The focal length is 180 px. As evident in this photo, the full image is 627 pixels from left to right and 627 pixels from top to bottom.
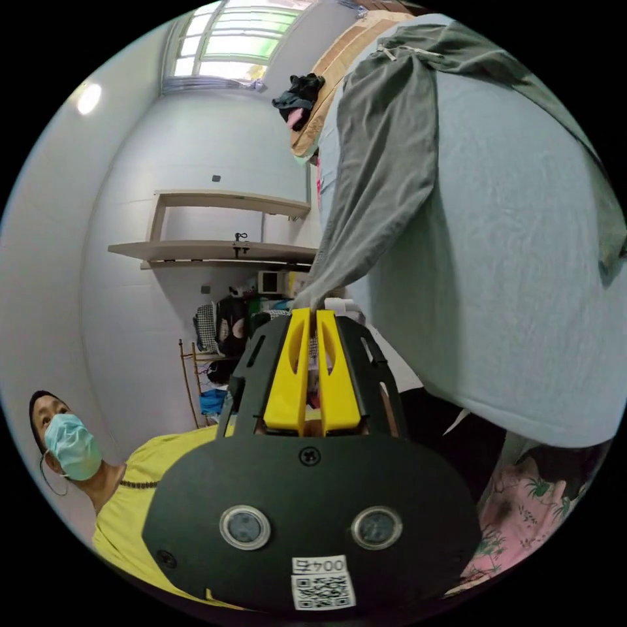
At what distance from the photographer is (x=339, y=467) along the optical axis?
43 millimetres

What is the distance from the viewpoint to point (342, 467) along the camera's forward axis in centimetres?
4.4

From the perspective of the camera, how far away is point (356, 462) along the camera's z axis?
0.045 metres

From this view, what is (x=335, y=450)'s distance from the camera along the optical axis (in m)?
0.048
